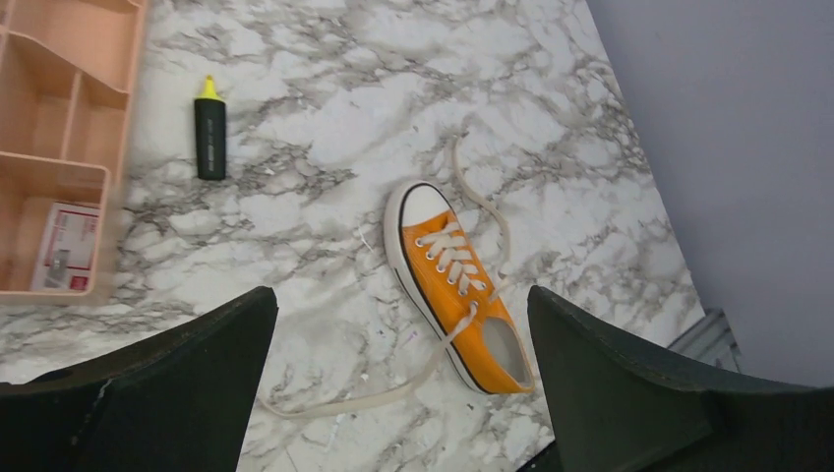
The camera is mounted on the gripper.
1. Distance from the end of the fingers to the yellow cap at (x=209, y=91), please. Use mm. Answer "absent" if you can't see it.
344 millimeters.
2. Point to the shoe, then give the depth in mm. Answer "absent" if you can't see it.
(x=441, y=274), 442 millimeters
